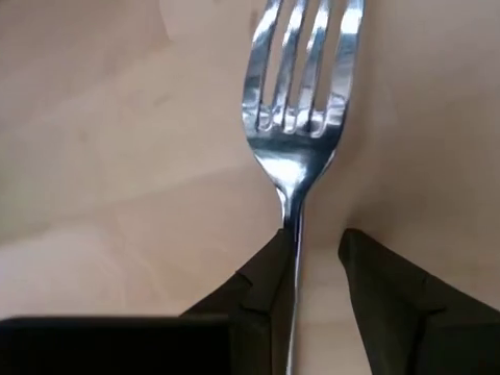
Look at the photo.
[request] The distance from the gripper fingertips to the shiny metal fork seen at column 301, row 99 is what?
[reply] 0.047 m
